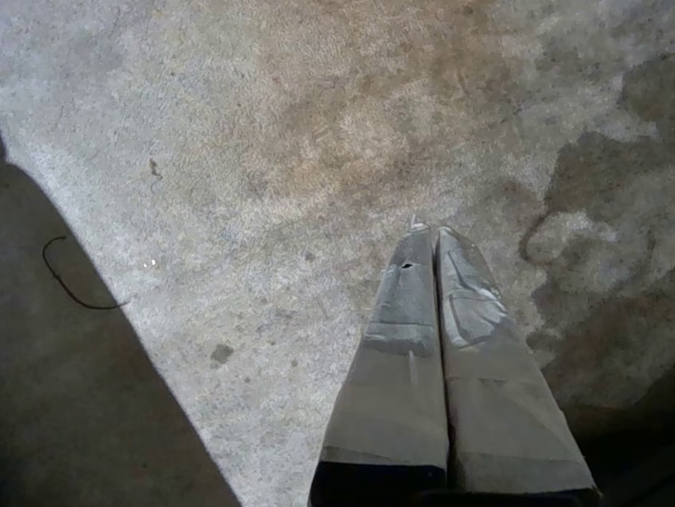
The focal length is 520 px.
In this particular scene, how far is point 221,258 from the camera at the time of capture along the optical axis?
1.688ft

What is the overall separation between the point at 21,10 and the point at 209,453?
46.1cm

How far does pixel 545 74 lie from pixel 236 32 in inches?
10.83

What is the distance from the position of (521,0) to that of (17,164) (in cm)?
48.8

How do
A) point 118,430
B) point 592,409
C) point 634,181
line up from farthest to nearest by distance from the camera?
point 118,430, point 592,409, point 634,181

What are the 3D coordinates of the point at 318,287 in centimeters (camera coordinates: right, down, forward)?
(-1.8, 3.3, 50.8)

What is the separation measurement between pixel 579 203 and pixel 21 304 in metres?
0.561

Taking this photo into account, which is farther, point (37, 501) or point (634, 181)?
point (37, 501)

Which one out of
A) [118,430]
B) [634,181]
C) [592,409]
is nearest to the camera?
[634,181]

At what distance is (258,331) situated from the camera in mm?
526

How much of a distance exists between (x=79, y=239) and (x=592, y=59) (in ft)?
1.665

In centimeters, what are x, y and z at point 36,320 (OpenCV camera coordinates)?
(-30.7, 7.0, 55.3)

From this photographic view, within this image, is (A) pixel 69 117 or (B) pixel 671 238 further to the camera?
(A) pixel 69 117

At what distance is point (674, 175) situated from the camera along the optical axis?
0.446 meters

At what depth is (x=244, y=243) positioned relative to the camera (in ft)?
1.670

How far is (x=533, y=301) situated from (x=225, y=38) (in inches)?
14.70

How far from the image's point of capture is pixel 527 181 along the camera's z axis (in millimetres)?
464

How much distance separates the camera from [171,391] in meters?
0.551

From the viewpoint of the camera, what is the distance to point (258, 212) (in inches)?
19.72

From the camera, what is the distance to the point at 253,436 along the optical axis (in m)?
0.551

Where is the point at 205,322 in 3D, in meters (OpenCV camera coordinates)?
(-0.132, 0.070, 0.530)

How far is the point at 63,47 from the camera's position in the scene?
1.618 feet

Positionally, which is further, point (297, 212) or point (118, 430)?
point (118, 430)
